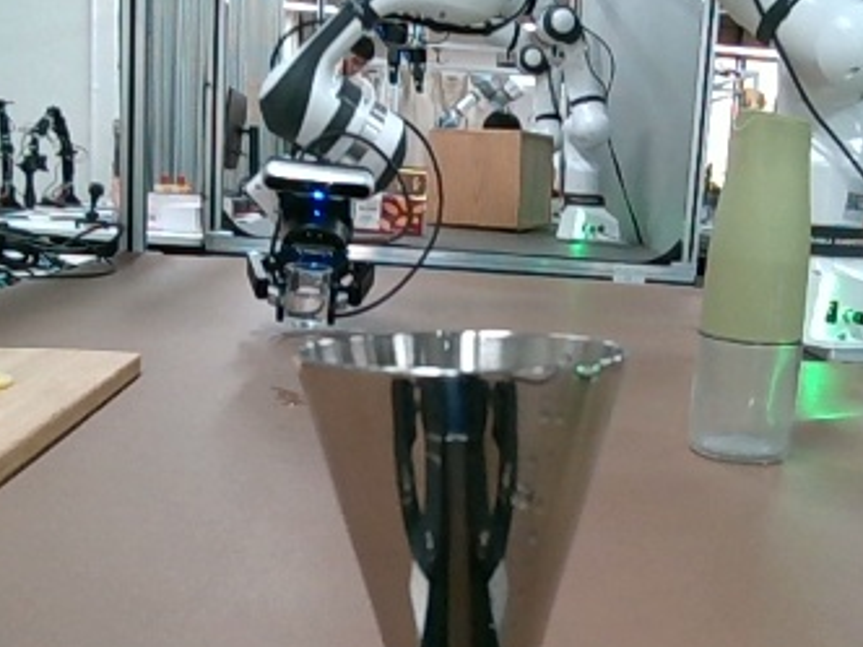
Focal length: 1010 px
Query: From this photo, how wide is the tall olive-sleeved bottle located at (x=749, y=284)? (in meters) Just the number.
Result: 0.066
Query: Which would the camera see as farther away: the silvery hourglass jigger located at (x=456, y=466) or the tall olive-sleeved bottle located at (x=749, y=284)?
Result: tall olive-sleeved bottle
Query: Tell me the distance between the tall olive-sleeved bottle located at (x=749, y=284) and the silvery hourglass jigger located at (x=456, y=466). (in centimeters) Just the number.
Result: 57.7
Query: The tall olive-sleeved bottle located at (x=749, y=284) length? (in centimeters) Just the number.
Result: 23.3
